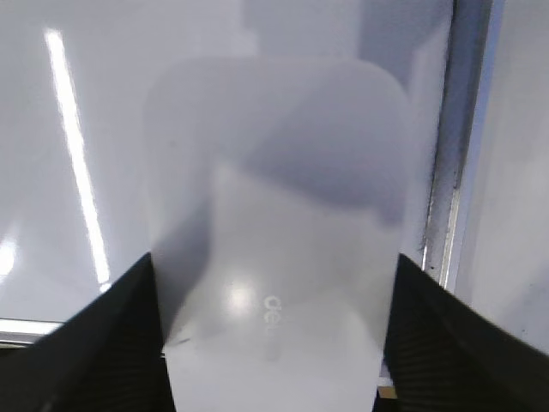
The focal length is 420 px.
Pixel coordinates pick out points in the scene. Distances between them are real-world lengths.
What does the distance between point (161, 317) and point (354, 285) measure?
0.051 metres

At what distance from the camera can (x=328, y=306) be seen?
109mm

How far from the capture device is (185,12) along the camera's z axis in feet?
0.654

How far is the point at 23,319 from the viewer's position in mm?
284

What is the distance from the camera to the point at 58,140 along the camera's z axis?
23.8cm

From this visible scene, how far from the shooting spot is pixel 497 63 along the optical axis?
0.636 feet

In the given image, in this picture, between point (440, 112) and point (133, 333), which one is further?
point (440, 112)

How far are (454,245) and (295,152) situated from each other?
0.169 metres

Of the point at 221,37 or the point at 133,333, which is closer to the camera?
the point at 133,333

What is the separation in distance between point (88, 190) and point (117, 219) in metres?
0.024

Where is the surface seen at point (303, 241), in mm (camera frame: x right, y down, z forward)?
(6, 12, 102)

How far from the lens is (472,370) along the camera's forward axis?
0.072m

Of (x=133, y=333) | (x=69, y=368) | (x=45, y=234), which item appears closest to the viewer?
(x=69, y=368)

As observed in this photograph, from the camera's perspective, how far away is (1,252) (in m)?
0.273

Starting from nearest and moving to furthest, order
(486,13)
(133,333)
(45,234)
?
(133,333) < (486,13) < (45,234)

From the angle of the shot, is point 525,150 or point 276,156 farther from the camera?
point 525,150

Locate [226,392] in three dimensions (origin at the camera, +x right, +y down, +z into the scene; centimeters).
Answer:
(-1.4, 5.8, 12.1)

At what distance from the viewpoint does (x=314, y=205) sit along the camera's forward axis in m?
0.099

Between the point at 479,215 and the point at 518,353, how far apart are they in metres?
0.167

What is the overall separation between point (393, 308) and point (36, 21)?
0.216 m

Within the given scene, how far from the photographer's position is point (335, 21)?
18.7 centimetres

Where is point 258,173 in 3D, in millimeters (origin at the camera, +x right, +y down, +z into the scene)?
(-4, -4, 97)
